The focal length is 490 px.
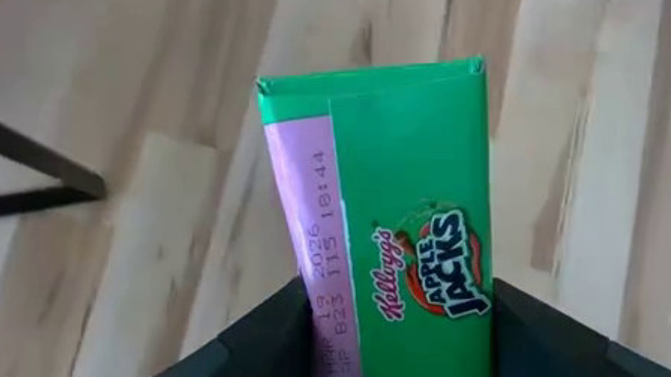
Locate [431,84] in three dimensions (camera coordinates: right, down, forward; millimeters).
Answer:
(17, -18, 84)

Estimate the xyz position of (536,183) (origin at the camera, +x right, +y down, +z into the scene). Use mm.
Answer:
(109, -2, 259)

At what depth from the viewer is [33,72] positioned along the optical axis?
0.246 meters

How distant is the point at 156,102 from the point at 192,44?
0.036 meters

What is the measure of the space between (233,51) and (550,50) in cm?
17.5

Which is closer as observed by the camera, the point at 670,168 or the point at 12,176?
the point at 12,176

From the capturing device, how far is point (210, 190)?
243 mm

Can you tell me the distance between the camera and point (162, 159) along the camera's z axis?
244 millimetres

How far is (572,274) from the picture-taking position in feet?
0.828

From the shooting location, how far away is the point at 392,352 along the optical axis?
0.290ft

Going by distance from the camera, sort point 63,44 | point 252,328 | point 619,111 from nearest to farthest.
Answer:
1. point 252,328
2. point 63,44
3. point 619,111

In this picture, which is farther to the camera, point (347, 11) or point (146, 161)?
point (347, 11)

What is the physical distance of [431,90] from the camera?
84mm

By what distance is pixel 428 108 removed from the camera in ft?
0.275

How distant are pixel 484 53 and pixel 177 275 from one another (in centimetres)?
19.9

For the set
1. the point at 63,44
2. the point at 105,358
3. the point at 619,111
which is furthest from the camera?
the point at 619,111

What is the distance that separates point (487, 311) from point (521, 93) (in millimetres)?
209

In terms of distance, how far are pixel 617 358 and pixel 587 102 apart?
241 millimetres

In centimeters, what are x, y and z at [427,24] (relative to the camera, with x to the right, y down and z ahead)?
(5.0, -9.0, 27.0)

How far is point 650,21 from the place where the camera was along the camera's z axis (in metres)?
0.284

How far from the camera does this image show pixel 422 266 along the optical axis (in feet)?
0.282

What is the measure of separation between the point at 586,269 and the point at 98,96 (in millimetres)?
267

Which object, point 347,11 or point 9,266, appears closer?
point 9,266
